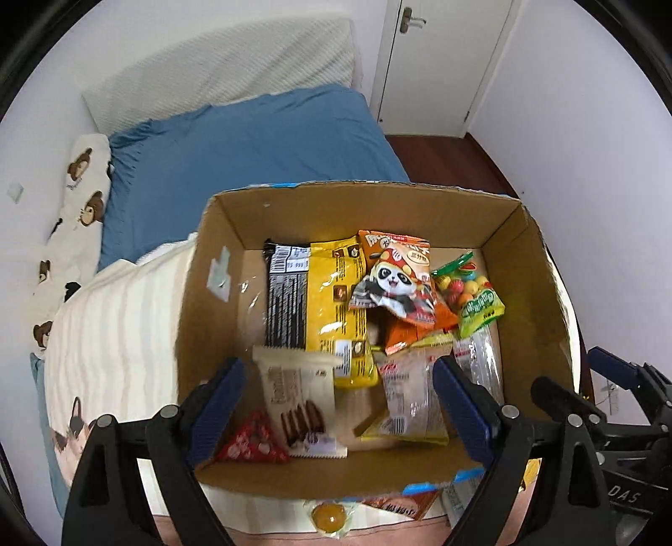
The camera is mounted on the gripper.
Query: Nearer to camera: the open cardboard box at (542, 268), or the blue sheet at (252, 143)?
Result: the open cardboard box
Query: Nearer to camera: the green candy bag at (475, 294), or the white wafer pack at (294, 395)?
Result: the white wafer pack
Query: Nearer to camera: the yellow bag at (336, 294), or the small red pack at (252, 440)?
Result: the small red pack
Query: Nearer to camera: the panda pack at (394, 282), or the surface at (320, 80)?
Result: the panda pack at (394, 282)
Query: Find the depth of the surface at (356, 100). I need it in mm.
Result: 1033 millimeters
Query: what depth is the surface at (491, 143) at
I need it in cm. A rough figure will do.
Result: 152 centimeters
